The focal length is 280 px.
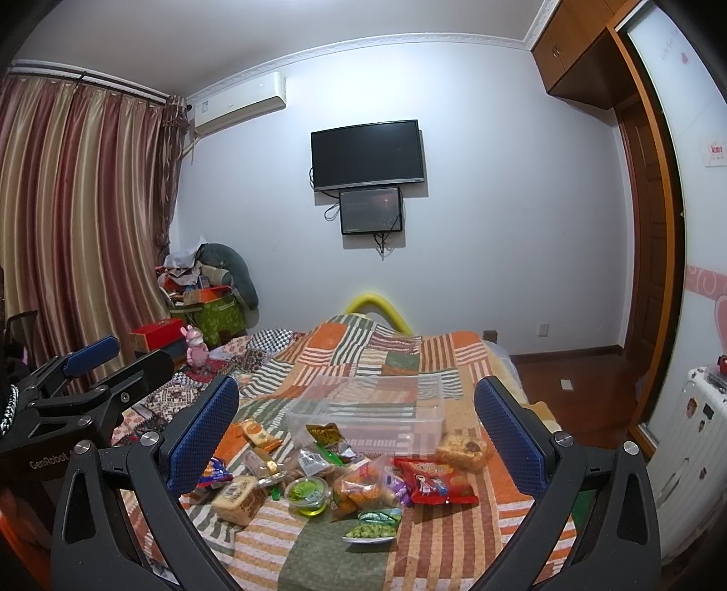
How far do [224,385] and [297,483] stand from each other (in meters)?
0.299

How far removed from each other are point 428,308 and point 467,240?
0.529 metres

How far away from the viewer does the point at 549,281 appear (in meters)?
1.627

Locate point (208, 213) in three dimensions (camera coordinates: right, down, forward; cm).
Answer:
(-122.8, -73.5, 203.5)

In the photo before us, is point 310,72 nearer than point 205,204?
Yes

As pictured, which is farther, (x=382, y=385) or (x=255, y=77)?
(x=255, y=77)

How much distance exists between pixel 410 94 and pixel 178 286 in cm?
215.6

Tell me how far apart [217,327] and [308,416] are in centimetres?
161.1

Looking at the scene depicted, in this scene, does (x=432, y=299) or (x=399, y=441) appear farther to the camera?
(x=432, y=299)

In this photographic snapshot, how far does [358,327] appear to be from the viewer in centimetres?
115.8

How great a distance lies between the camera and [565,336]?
5.516ft

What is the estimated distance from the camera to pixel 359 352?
94.1 cm

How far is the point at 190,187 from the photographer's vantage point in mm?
2026

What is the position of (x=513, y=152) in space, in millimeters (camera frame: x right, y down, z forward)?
(1065, -1014, 1484)

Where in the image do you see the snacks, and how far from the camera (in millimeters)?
[345, 477], 301 millimeters

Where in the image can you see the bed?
(436, 541)

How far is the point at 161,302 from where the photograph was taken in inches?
68.18

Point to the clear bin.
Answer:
(363, 411)

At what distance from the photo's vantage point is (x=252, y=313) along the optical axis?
2132 millimetres

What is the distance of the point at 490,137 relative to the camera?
1.496 m
